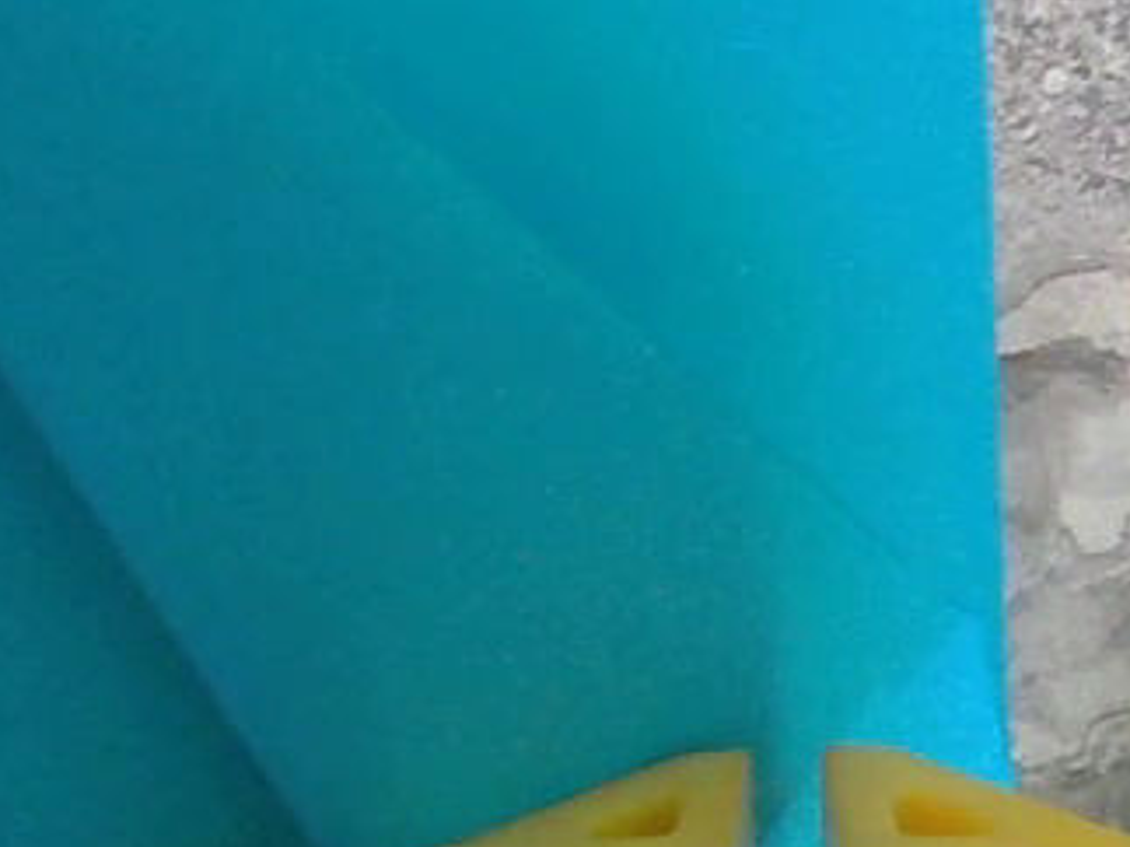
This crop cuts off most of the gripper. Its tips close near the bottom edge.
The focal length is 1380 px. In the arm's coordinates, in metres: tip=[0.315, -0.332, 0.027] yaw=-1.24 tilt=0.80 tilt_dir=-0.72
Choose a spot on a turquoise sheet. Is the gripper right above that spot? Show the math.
Turquoise sheet: at (309, 306)
Where the gripper would land: (694, 780)
Gap right in the picture ≈ -0.030 m
Gap up in the picture ≈ 0.037 m
Picture right, in the arm's axes = (cos(yaw), sin(yaw)) = (cos(-1.24), sin(-1.24)) = (0.325, -0.946)
Picture up, in the arm's axes = (-sin(yaw), cos(yaw)) = (0.946, 0.325)
Move = gap right * picture right + gap up * picture up = -0.030 * (0.325, -0.946) + 0.037 * (0.946, 0.325) = (0.025, 0.040) m
New position = tip + move = (0.315, -0.332) + (0.025, 0.040) = (0.340, -0.292) m
Length of the move = sqrt(0.025^2 + 0.040^2) = 0.047 m
Lined up (within 0.02 m)? 0.047 >= 0.02, so no
